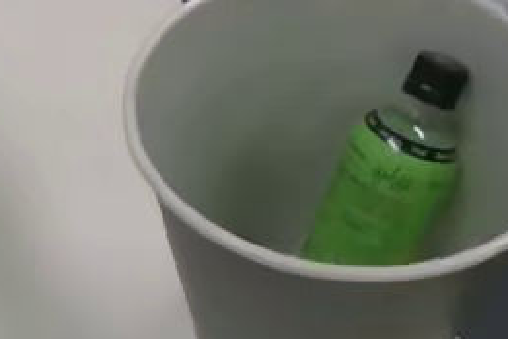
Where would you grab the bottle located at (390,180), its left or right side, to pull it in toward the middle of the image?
left
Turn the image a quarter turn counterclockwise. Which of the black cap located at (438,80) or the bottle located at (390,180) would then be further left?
the black cap
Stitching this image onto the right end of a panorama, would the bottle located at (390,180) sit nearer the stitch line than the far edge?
no
